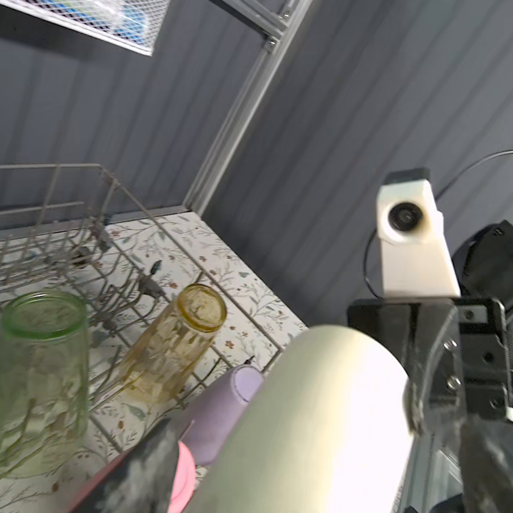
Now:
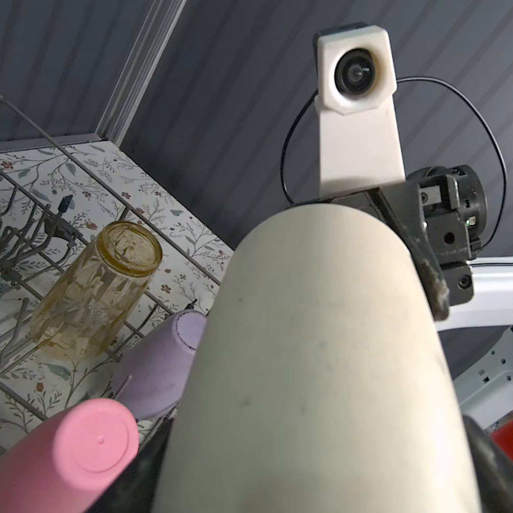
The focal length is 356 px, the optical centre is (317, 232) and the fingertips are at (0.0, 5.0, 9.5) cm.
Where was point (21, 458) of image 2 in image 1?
[103, 482]
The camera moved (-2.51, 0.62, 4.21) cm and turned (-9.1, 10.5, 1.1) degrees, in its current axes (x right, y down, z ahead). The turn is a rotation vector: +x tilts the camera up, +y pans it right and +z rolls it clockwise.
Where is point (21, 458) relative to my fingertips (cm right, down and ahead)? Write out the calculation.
In image 1: (103, 482)
Lens distortion: small, but non-square pixels can throw off triangulation
Depth by eye ≈ 24.2 cm
Right of the camera ≈ -20.1 cm
Down from the camera ≈ 14.4 cm
From the fingertips = (right, down, depth) − fingertips = (-20.1, 14.4, 24.2) − (0.0, 5.0, 9.5) = (-20.1, 9.4, 14.7) cm
Would closing now pinch that exact spot? no
